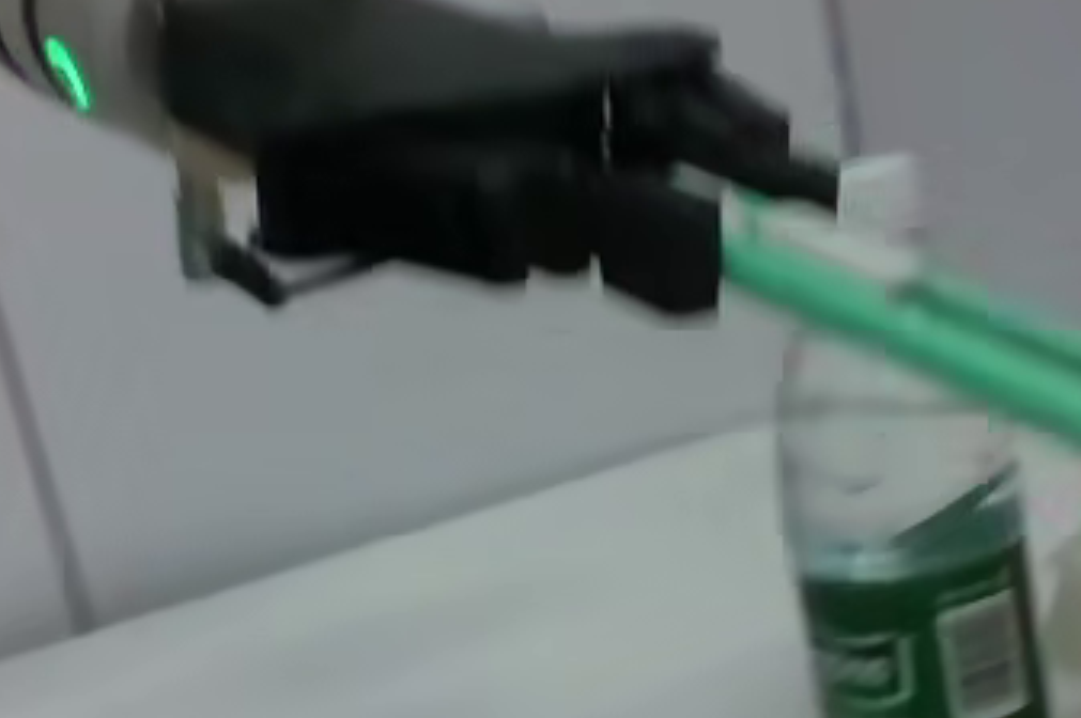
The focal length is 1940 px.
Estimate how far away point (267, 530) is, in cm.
86.8
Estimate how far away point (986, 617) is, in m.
0.467
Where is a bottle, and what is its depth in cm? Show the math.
Pixel: (902, 475)
Edges: (806, 612), (1032, 583)
Size in the image = sqrt((1032 - 806)**2 + (612 - 583)**2) = 228 px
True size ~ 5.5 cm
Depth = focal length * true size / size in the image = 1940 * 5.5 / 228 = 46.8 cm
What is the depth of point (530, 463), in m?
0.902
